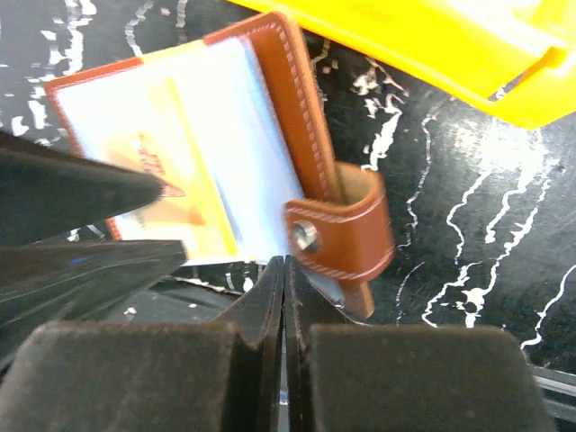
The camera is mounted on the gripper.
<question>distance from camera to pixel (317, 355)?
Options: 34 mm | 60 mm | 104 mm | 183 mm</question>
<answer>34 mm</answer>
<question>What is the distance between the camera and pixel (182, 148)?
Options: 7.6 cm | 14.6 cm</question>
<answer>14.6 cm</answer>
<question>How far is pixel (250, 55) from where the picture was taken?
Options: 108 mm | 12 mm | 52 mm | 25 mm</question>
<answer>108 mm</answer>
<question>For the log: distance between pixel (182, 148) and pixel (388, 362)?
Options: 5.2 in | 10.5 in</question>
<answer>5.2 in</answer>
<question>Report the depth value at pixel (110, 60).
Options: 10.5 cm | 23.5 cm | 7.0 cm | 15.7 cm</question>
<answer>15.7 cm</answer>
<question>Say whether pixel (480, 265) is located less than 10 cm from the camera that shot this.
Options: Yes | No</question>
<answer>No</answer>
